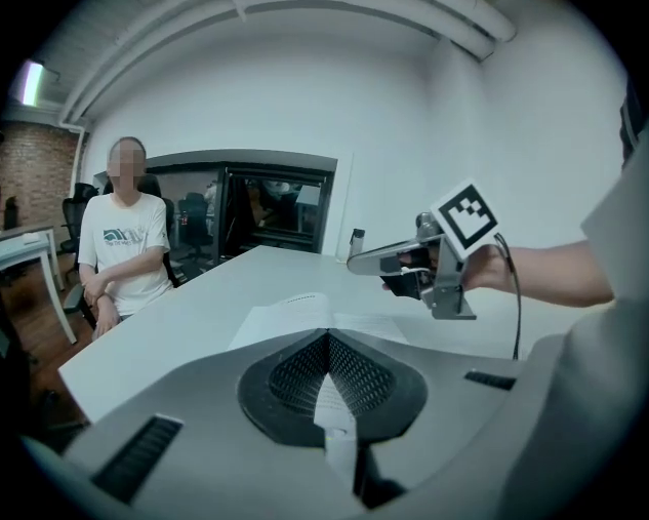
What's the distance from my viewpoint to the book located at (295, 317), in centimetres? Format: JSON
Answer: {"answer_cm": 33.1}
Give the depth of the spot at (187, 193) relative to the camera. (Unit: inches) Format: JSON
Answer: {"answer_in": 46.1}
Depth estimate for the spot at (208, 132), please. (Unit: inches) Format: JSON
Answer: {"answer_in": 29.8}
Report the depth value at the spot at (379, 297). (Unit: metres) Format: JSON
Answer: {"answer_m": 0.489}
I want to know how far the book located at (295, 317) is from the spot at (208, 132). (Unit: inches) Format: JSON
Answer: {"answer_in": 53.4}
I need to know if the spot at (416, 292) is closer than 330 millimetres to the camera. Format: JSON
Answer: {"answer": true}
